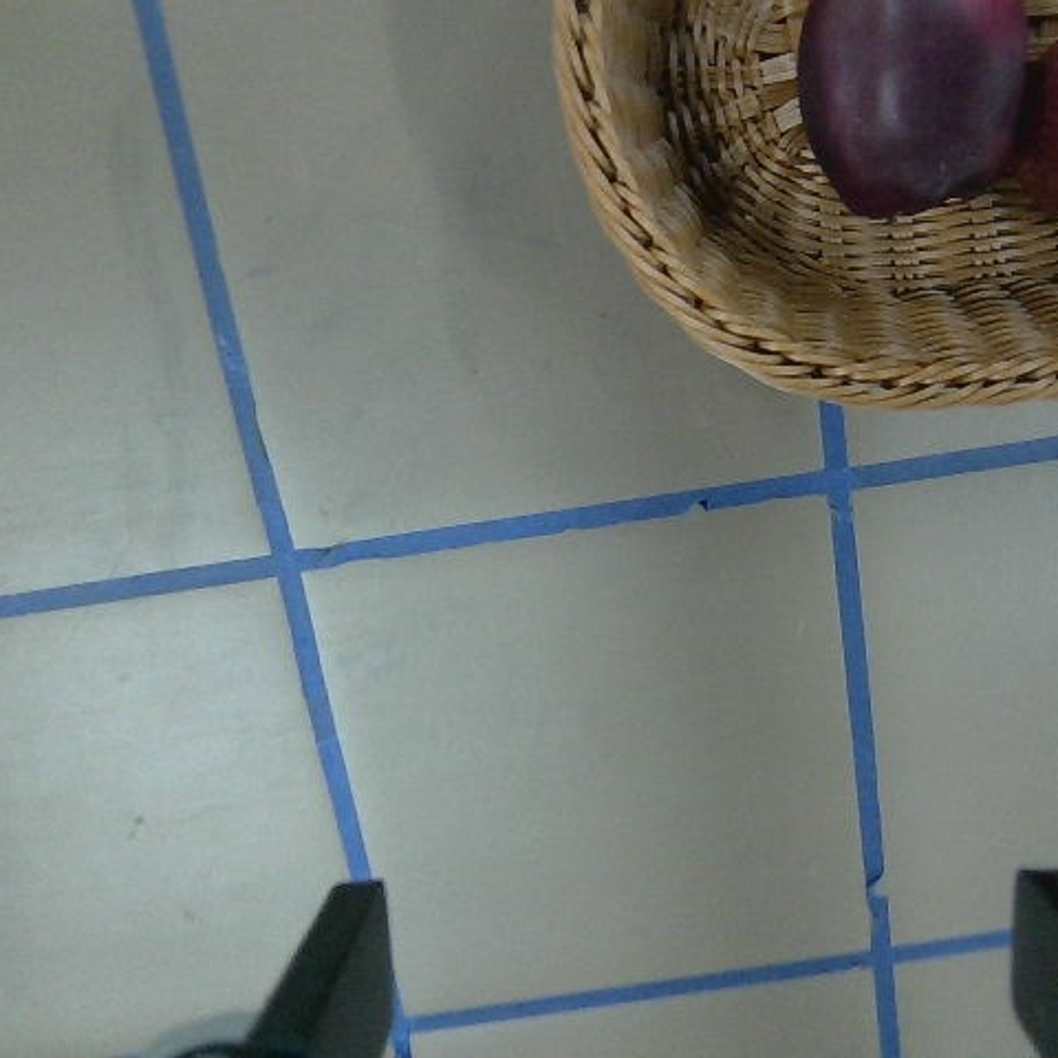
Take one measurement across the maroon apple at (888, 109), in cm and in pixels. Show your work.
Physical span ≈ 6.8 cm
Endpoints: (803, 109), (1017, 109)
Span in the image = 1017 − 803 = 214 px
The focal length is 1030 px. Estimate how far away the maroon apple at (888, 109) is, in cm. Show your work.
Distance from the camera = focal length × physical span / span in the image = 1030 × 6.8 / 214 = 32.7 cm
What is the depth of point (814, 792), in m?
0.472
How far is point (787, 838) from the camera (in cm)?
47.8
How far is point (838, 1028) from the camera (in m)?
0.507
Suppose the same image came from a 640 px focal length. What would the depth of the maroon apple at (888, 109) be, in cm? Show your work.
Distance from the camera = focal length × physical span / span in the image = 640 × 6.8 / 214 = 20.3 cm
